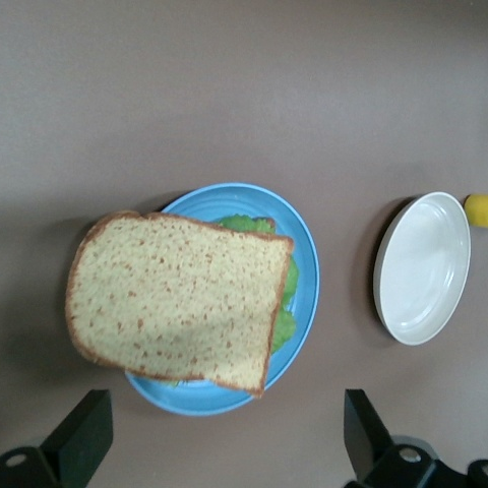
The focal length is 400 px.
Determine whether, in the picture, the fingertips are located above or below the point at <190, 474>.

The fingertips appear above the point at <190, 474> in the picture.

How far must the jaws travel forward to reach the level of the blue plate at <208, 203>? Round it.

The remaining forward travel before the fingers are even with the blue plate at <208, 203> is 17 centimeters.

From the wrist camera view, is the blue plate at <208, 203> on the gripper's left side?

yes

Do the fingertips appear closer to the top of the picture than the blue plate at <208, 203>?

No.

